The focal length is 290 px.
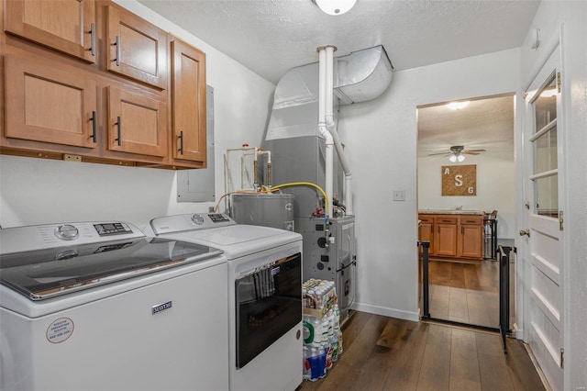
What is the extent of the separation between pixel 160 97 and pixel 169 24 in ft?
2.65

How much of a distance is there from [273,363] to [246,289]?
0.51 metres

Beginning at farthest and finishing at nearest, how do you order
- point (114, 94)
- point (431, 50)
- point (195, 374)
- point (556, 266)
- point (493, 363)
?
1. point (431, 50)
2. point (493, 363)
3. point (556, 266)
4. point (114, 94)
5. point (195, 374)

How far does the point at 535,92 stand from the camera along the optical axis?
205 cm

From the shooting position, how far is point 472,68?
2594mm

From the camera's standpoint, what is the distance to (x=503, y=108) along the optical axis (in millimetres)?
3779

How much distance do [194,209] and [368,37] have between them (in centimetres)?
188

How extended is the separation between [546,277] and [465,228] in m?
3.79

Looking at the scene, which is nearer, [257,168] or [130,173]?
[130,173]

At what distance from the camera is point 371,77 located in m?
2.51

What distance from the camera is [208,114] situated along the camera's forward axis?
2.36m

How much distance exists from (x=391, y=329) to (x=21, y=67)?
2.95 metres

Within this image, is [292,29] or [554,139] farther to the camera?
[292,29]

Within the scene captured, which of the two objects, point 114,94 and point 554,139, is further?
point 554,139

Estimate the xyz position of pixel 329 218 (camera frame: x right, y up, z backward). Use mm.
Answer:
(309, -199, -2502)

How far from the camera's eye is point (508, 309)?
241 cm

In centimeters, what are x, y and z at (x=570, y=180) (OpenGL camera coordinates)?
(134, 7, -142)

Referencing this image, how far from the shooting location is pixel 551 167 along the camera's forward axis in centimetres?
178

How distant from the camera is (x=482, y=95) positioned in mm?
2564

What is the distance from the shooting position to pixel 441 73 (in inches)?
107

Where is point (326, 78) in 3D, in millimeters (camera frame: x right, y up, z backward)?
(279, 1002, -2514)

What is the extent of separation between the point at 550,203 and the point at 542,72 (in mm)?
828

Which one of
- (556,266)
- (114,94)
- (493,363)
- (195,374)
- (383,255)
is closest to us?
(195,374)
